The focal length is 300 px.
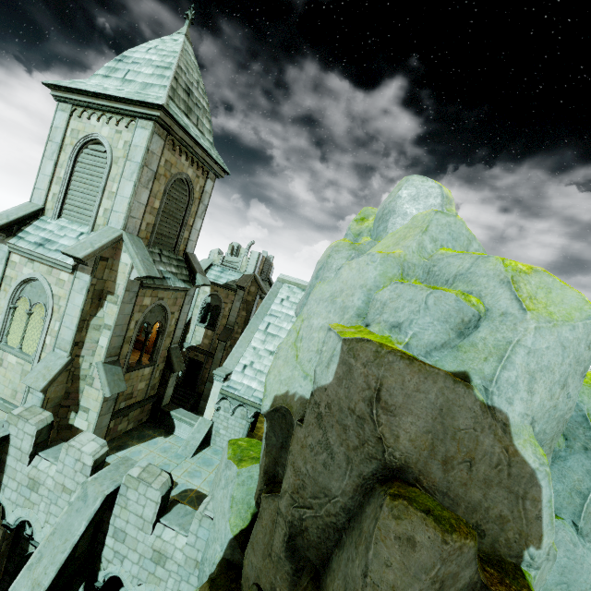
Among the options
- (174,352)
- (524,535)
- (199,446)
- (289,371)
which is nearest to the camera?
(524,535)

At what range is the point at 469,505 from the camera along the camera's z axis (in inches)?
153

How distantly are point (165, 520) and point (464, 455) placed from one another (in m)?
8.96

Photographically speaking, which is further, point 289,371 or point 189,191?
point 189,191

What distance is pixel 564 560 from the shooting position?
190 inches

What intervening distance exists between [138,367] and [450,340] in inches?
522

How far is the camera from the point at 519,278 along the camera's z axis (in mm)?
4637

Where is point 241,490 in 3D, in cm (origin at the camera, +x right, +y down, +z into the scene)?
(-141, 508, 769)

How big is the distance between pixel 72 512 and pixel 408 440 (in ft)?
32.0

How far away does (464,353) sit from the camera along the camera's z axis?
4.52 meters

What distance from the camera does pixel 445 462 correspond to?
156 inches

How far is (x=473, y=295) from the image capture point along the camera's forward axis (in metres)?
4.90

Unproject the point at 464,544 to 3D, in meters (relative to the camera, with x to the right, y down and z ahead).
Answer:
(1.83, 2.70, 3.20)

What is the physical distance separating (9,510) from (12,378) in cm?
454

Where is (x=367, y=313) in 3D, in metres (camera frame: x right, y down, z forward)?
(1.44, 0.36, 5.96)

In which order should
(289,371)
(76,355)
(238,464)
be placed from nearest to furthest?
(289,371) < (238,464) < (76,355)

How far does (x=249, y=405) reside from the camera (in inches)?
575

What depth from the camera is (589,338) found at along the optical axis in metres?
4.21

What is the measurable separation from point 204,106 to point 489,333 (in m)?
16.4

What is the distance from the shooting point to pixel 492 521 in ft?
12.6

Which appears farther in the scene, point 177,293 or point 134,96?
point 177,293

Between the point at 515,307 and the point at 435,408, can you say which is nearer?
the point at 435,408

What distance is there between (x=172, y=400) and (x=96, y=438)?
16355 mm
